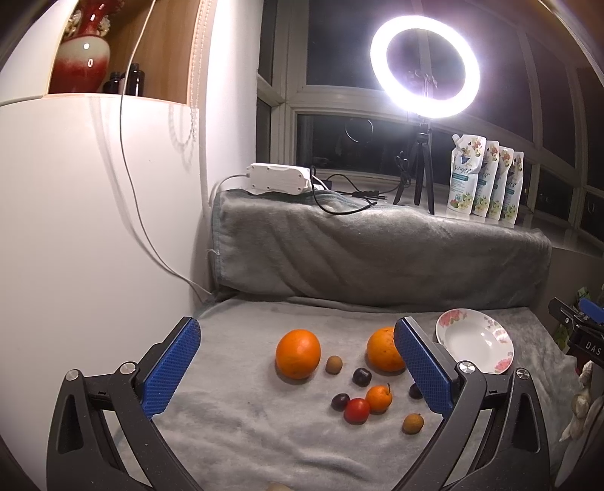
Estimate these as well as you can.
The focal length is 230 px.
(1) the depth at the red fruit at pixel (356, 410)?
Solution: approx. 22.6 cm
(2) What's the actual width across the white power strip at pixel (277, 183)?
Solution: approx. 5.3 cm
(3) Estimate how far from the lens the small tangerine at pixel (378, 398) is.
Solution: approx. 23.6 cm
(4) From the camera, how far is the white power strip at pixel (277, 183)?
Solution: approx. 42.8 cm
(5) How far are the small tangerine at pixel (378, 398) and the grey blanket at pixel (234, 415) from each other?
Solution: approx. 18.3 cm
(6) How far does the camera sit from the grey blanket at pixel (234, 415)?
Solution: approx. 23.2 cm
